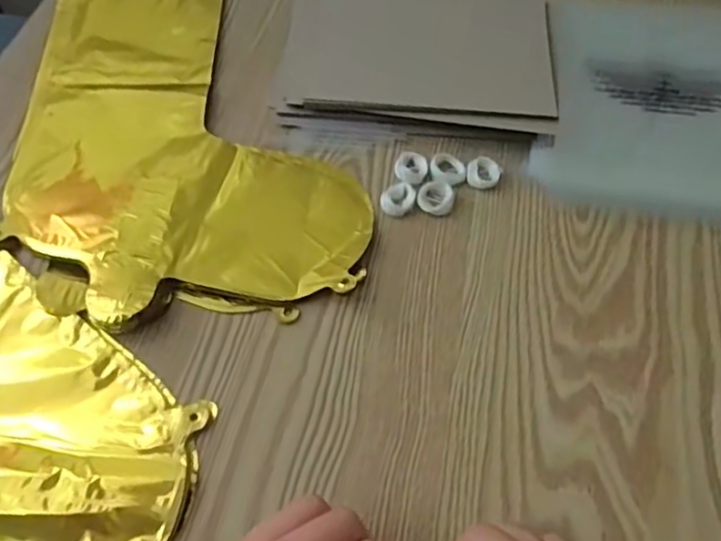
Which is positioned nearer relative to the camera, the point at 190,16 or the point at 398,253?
the point at 398,253

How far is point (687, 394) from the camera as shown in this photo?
36.2 cm

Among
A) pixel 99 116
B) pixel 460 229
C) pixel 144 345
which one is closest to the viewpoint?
pixel 144 345

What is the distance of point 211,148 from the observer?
1.540 feet

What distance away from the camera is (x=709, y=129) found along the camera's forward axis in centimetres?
47.8

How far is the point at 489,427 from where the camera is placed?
35.3cm

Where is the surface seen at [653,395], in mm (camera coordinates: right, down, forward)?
(172, 74, 361)

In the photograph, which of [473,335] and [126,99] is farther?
[126,99]

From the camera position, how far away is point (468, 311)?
395 mm

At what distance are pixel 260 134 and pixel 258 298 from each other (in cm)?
14.9

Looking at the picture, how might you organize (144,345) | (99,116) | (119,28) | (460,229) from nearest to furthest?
(144,345) < (460,229) < (99,116) < (119,28)

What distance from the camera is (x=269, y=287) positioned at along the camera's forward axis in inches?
15.89

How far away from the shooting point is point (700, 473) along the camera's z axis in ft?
1.10

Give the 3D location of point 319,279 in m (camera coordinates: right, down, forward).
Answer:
(-0.025, 0.005, 0.403)

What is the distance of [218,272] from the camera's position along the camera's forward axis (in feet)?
1.34

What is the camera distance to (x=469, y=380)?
0.37m

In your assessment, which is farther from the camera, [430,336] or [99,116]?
[99,116]

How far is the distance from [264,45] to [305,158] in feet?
0.45

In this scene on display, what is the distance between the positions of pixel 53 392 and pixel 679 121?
47.9cm

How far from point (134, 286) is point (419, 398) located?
0.19 meters

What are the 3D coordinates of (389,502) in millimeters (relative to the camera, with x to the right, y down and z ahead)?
(15, 121, 333)

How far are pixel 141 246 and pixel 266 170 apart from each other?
0.10 m

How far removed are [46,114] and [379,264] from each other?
0.28m
